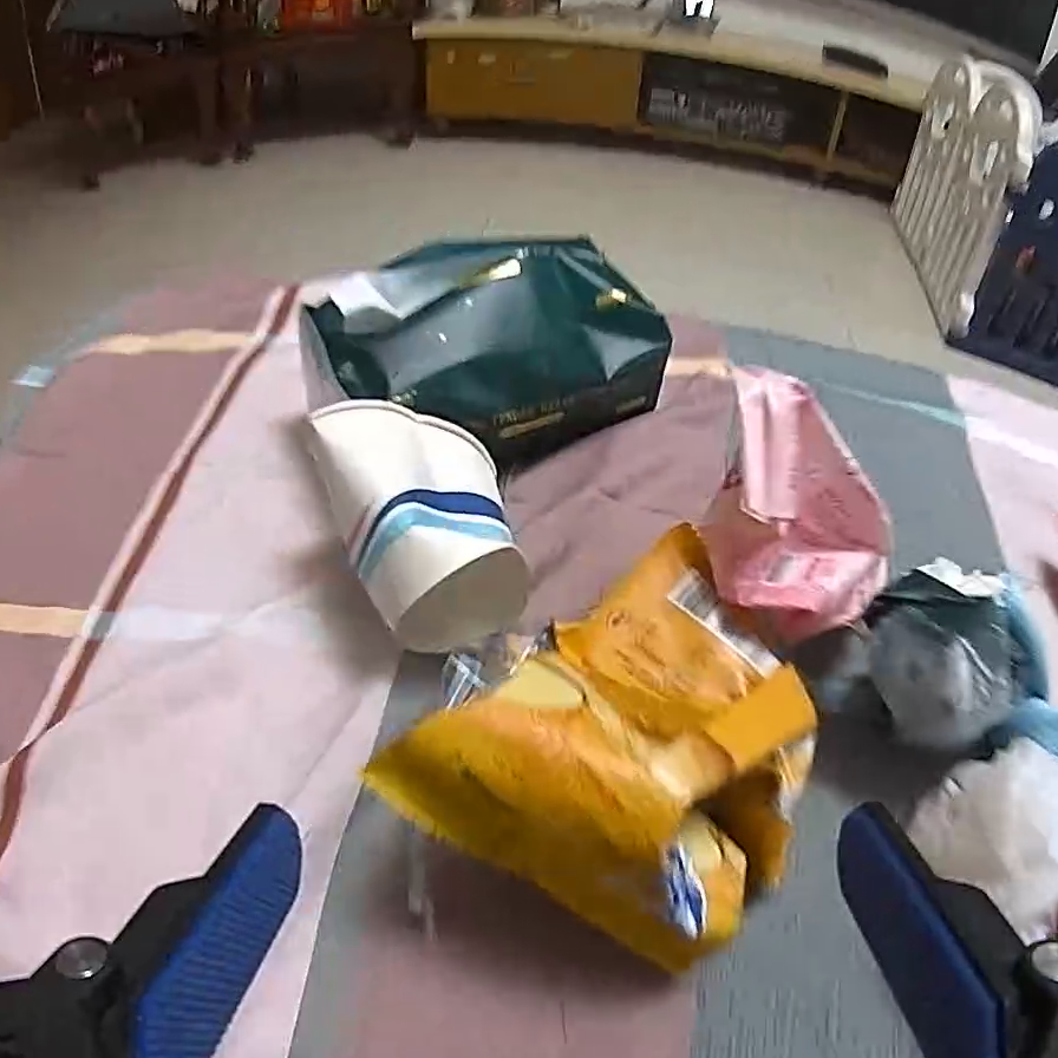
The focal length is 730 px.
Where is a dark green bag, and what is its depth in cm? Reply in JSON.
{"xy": [490, 353], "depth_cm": 28.9}
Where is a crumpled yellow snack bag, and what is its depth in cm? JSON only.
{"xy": [620, 766], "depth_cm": 16.3}
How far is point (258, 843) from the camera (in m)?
0.097
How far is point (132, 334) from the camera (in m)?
0.391
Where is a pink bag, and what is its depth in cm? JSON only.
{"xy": [797, 518], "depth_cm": 21.6}
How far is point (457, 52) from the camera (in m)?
1.582
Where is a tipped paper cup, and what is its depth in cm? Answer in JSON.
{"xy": [419, 530], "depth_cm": 23.5}
